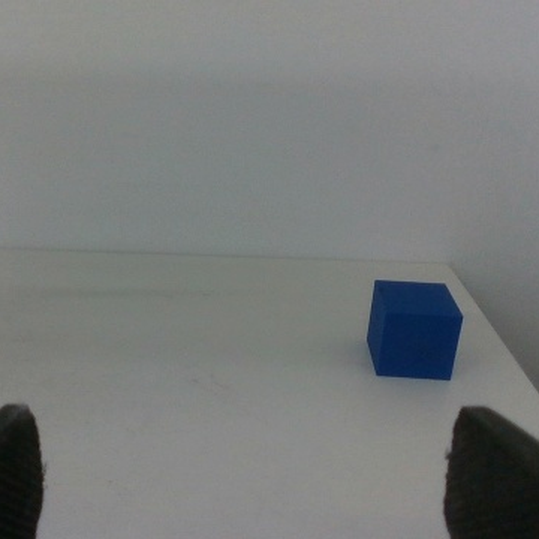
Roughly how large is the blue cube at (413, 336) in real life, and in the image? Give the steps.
Physical size ≈ 6.9 cm
Edges: (411, 376), (417, 283)
Size in pixels = √((417 - 411)² + (376 - 283)²) = 93 px
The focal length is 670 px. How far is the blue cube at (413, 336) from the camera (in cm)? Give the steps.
Depth = focal length × physical size / size in pixels = 670 × 6.9 / 93 = 49.7 cm
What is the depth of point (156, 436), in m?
0.412
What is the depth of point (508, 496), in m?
0.097
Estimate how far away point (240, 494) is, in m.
0.368
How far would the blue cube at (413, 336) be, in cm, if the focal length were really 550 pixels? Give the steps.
Depth = focal length × physical size / size in pixels = 550 × 6.9 / 93 = 40.8 cm
